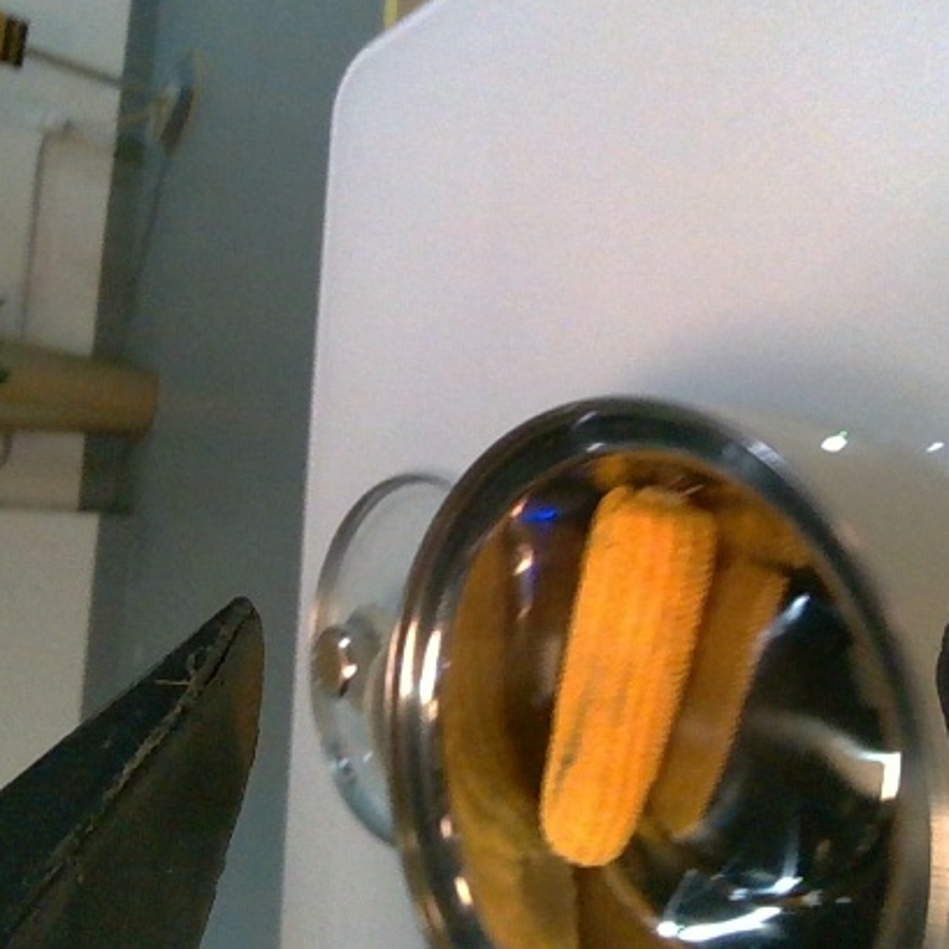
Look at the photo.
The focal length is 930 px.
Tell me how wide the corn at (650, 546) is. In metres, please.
Around 0.046 metres, I'd say.
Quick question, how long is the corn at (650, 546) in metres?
Around 0.146 metres, longest side.
